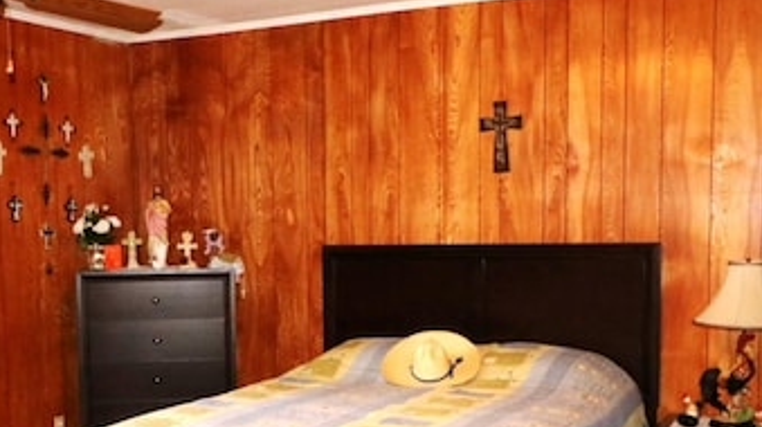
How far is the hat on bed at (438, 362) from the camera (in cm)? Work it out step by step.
Edge pixels: (382, 361), (482, 355)
Real size ~ 40.1 cm
Size in pixels = sqrt((482 - 382)**2 + (361 - 355)**2) = 100 px
Focal length ~ 1050 px
Distance from the camera = focal length * real size / size in pixels = 1050 * 40.1 / 100 = 421.1 cm
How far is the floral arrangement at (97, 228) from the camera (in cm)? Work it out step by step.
Edge pixels: (72, 225), (121, 225)
Real size ~ 23.5 cm
Size in pixels = 121 - 72 = 49 px
Distance from the camera = focal length * real size / size in pixels = 1050 * 23.5 / 49 = 503.6 cm
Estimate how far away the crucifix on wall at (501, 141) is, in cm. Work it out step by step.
Edge pixels: (502, 100), (496, 173)
Real size ~ 32.3 cm
Size in pixels = sqrt((502 - 496)**2 + (173 - 100)**2) = 73 px
Distance from the camera = focal length * real size / size in pixels = 1050 * 32.3 / 73 = 464.6 cm
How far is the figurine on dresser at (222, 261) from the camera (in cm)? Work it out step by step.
Edge pixels: (203, 233), (244, 289)
Real size ~ 35.2 cm
Size in pixels = sqrt((244 - 203)**2 + (289 - 233)**2) = 69 px
Distance from the camera = focal length * real size / size in pixels = 1050 * 35.2 / 69 = 535.7 cm
